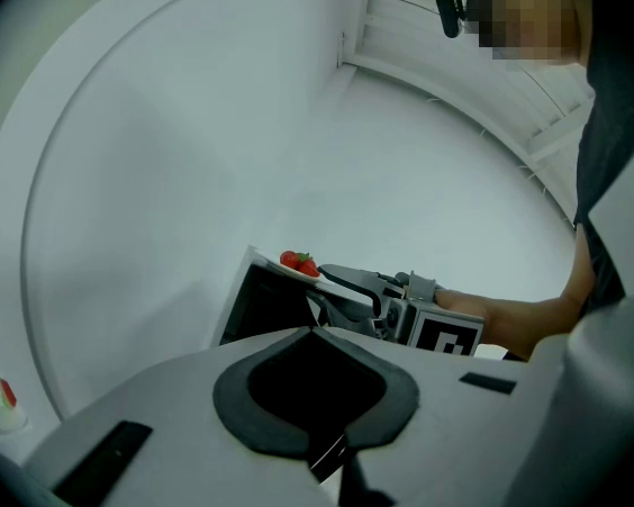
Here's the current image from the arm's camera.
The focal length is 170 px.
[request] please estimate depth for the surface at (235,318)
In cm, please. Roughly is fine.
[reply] The surface at (235,318) sits about 20 cm away.
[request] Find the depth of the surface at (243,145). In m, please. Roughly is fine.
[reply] 0.57 m.
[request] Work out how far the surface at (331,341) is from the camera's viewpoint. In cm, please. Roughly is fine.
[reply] It's 9 cm away.
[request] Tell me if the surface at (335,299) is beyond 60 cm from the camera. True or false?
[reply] False
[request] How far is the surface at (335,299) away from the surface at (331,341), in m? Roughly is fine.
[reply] Best guess: 0.19 m.
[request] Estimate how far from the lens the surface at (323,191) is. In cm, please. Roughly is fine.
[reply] Depth: 99 cm.
